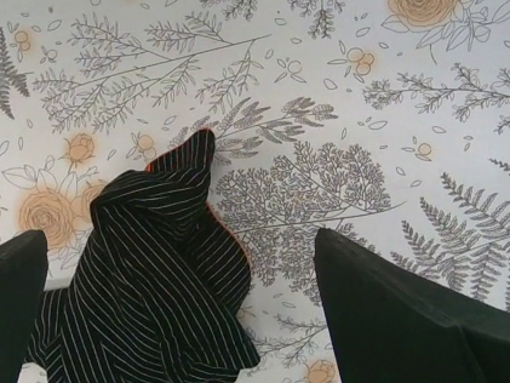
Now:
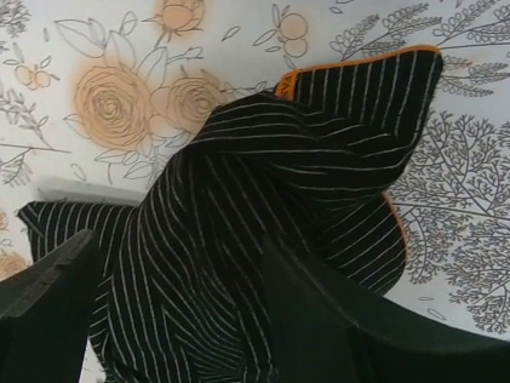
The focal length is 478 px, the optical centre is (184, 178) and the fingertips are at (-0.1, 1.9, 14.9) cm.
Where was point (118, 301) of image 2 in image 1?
[69, 348]
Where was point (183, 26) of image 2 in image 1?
[83, 156]
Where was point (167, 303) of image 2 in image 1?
[104, 339]
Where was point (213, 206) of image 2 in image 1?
[114, 236]
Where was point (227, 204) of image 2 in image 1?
[122, 234]
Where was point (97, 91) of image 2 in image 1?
[34, 211]
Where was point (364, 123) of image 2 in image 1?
[183, 168]
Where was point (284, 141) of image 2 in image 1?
[142, 185]
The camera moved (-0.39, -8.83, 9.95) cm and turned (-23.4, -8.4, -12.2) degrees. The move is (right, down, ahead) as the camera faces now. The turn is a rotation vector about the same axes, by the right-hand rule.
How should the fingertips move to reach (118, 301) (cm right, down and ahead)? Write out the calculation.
Match in image 1: (69, 348)
Lens distortion: small
Corrected for the turn = (69, 348) rotated by (23.4, 8.4, 12.2) degrees = (135, 127)
Disparity in y = 127 − 301 = -174 px
Pixels from centre = 127 − 178 = -51 px
Depth = (focal length × move down − pixels from centre × move ahead) / disparity = (478 × (-8.83) − (-51) × 9.95) / (-174) = (-4220.74 − (-507.45)) / (-174) = -3713.29 / (-174) = 21.3 cm
Right of the camera = (x − centre x) × depth / focal length = (118 − 184) × 21.3 / 478 = -2.9 cm
Down from the camera = (y − centre y) × depth / focal length = (301 − 178) × 21.3 / 478 = 5.5 cm
Offset = (right, down, depth) − fingertips = (-2.9, 5.5, 21.3) − (-0.1, 1.9, 14.9) = (-2.8, 3.6, 6.4) cm
Is that point where the fingertips would close? no
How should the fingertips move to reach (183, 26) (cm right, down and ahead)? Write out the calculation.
Match in image 1: (83, 156)
Lens distortion: small
Corrected for the turn = (83, 156) rotated by (23.4, 8.4, 12.2) degrees = (177, -68)
Disparity in y = -68 − 26 = -94 px
Pixels from centre = -68 − 178 = -246 px
Depth = (focal length × move down − pixels from centre × move ahead) / disparity = (478 × (-8.83) − (-246) × 9.95) / (-94) = (-4220.74 − (-2447.7)) / (-94) = -1773.04 / (-94) = 18.9 cm
Right of the camera = (x − centre x) × depth / focal length = (183 − 184) × 18.9 / 478 = 0.0 cm
Down from the camera = (y − centre y) × depth / focal length = (26 − 178) × 18.9 / 478 = -6.0 cm
Offset = (right, down, depth) − fingertips = (0.0, -6.0, 18.9) − (-0.1, 1.9, 14.9) = (0.1, -7.9, 4.0) cm
Is that point where the fingertips would close? no
